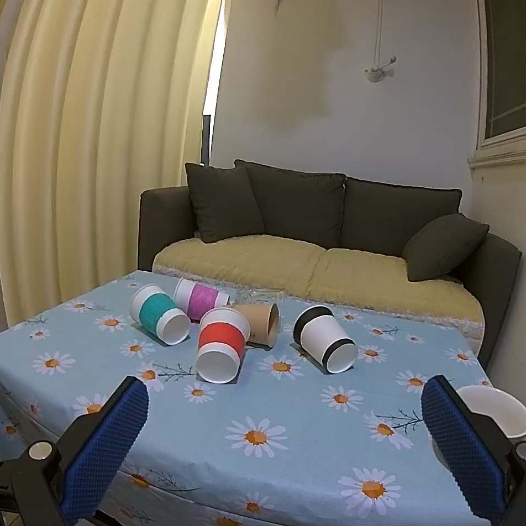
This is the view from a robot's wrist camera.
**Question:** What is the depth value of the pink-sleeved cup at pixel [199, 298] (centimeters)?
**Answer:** 56.8 centimeters

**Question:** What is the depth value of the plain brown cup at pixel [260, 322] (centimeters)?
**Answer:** 50.8 centimeters

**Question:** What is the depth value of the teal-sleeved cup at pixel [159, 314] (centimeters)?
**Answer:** 48.9 centimeters

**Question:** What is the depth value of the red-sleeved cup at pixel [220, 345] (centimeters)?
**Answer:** 41.4 centimeters

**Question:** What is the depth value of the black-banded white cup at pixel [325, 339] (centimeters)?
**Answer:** 47.8 centimeters

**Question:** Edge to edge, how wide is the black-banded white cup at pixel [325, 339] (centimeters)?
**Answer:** 6.7 centimeters

